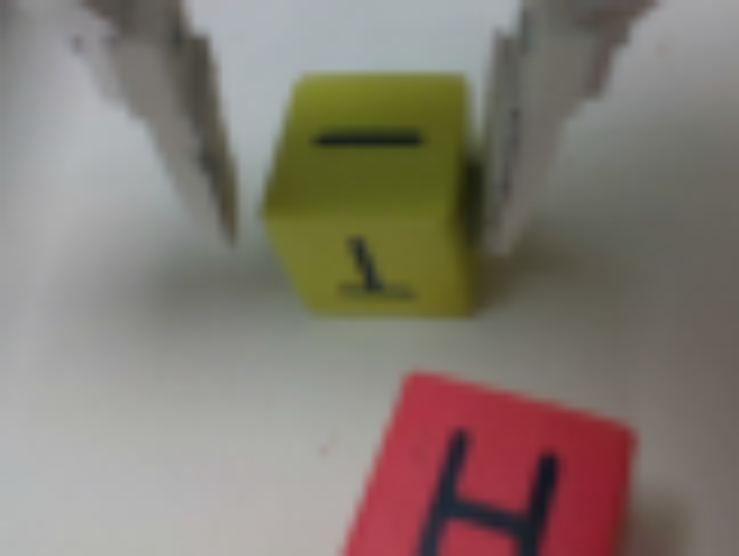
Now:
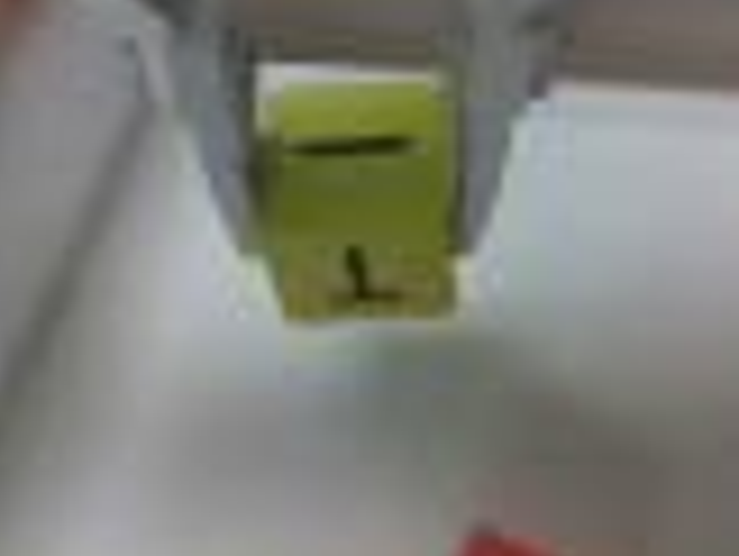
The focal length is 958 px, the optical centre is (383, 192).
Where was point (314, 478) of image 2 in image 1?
[237, 379]
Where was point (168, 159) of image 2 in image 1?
[30, 67]
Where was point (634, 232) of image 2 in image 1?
hidden
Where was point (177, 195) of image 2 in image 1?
[45, 103]
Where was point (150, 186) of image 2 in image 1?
[12, 100]
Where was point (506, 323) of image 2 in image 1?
hidden
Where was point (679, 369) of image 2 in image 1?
[643, 177]
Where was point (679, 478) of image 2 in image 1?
[660, 296]
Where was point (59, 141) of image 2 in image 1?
out of view
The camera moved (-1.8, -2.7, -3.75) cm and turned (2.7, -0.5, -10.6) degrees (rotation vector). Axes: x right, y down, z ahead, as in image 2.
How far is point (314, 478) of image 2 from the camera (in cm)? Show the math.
In image 1: (237, 379)
Lens distortion: small
Corrected for the turn = (237, 379) rotated by (-2.7, 0.5, 10.6) degrees = (208, 396)
Shift in x = 208 - 314 = -106 px
Pixels from centre = 208 - 383 = -175 px
Depth = (focal length * move right - pixels from centre * move ahead) / shift = (958 * (-1.8) - (-175) * (-3.75)) / (-106) = (-1724.4 - 656.25) / (-106) = -2380.65 / (-106) = 22.5 cm
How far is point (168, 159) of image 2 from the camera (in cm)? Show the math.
In image 1: (30, 67)
Lens distortion: small
Corrected for the turn = (30, 67) rotated by (-2.7, 0.5, 10.6) degrees = (66, 51)
Shift in y = 51 - 159 = -108 px
Pixels from centre = 51 - 192 = -141 px
Depth = (focal length * move down - pixels from centre * move ahead) / shift = (958 * (-2.7) - (-141) * (-3.75)) / (-108) = (-2586.6 - 528.75) / (-108) = -3115.35 / (-108) = 28.8 cm
